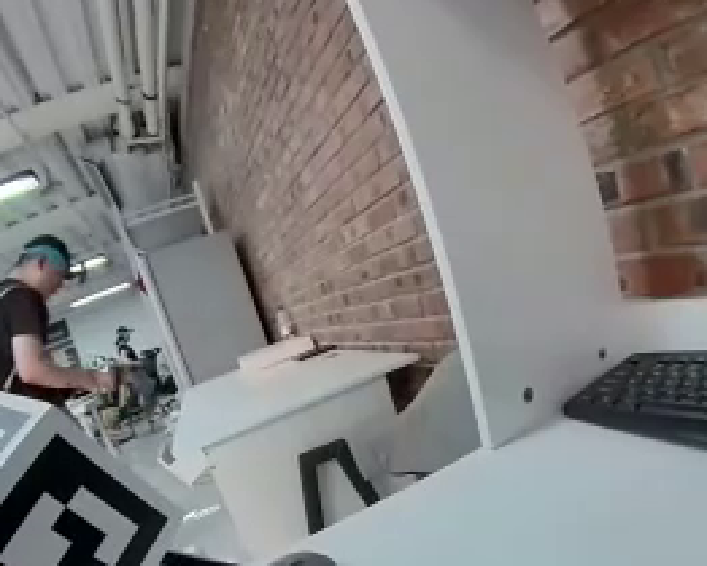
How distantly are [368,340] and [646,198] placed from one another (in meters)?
0.924

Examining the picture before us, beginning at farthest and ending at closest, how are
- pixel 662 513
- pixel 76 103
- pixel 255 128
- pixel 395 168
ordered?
pixel 76 103, pixel 255 128, pixel 395 168, pixel 662 513

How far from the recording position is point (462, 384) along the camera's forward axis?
70.7 cm

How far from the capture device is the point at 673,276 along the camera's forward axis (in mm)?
441

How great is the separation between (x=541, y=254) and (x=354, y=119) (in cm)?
73.1

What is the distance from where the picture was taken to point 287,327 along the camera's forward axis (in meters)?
2.010

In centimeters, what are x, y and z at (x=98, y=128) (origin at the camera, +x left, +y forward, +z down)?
(202.4, 306.5, -136.7)

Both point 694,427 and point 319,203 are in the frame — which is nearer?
point 694,427

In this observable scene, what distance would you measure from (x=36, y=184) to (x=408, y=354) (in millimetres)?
3169

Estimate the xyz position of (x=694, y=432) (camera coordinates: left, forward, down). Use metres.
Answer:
(-0.257, 0.241, 0.094)

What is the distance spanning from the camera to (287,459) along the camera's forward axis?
32.73 inches

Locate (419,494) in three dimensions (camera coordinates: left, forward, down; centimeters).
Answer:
(-5.7, 30.4, 17.2)

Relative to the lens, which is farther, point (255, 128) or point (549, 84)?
point (255, 128)

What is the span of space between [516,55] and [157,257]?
7.182 ft

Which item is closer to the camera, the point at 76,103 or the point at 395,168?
the point at 395,168

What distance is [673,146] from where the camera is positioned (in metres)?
0.412

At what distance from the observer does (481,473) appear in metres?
0.312

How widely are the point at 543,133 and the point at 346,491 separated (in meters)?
0.793

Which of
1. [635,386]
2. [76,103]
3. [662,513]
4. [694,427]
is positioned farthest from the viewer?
[76,103]

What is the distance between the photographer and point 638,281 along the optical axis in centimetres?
48.8

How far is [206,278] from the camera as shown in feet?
7.535

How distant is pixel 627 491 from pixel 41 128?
137.17 inches

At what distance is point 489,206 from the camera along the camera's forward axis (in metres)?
0.371
